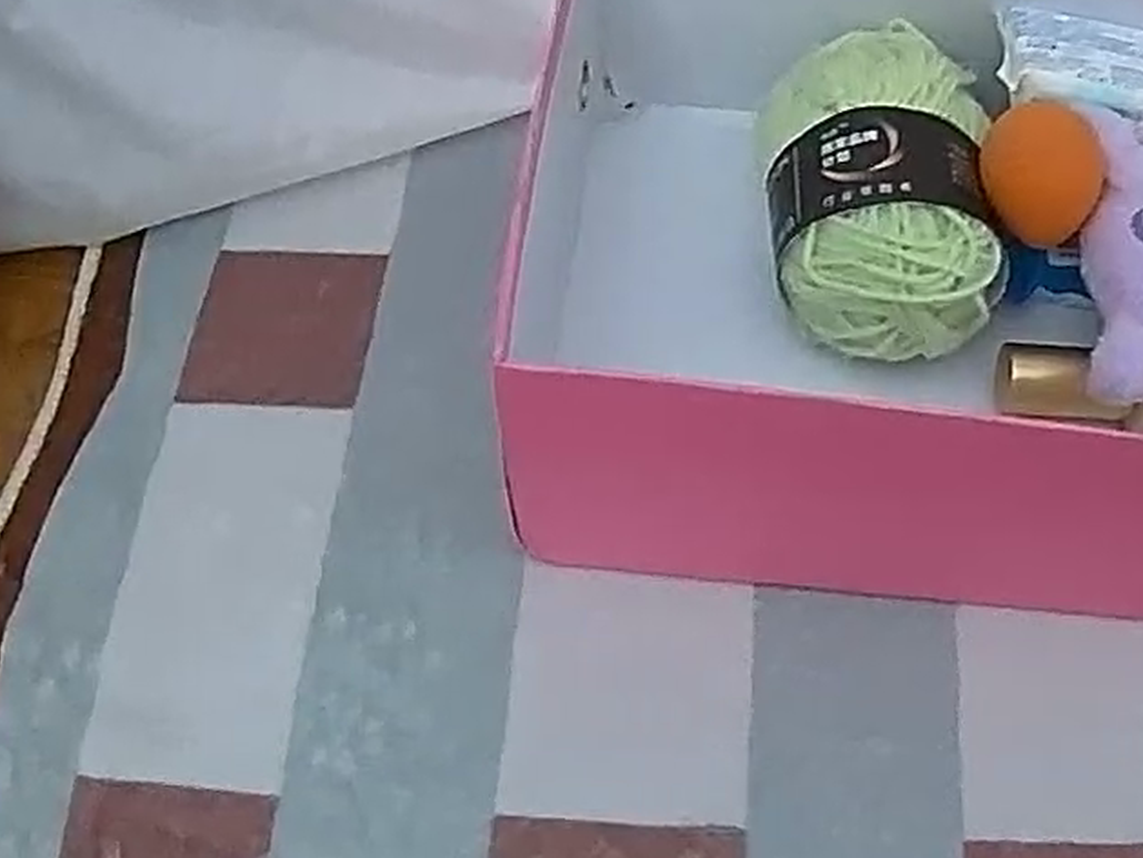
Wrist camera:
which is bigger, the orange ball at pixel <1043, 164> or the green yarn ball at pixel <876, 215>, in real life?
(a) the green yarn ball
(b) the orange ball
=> (a)
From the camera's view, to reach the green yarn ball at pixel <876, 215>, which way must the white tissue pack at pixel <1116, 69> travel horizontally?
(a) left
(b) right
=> (a)
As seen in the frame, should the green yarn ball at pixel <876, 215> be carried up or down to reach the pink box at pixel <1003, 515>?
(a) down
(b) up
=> (a)
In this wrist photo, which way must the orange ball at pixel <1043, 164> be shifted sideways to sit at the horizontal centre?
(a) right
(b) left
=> (b)
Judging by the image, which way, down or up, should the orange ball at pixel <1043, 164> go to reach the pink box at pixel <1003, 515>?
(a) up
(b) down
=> (b)
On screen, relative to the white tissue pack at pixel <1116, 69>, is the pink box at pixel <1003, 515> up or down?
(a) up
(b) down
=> (b)
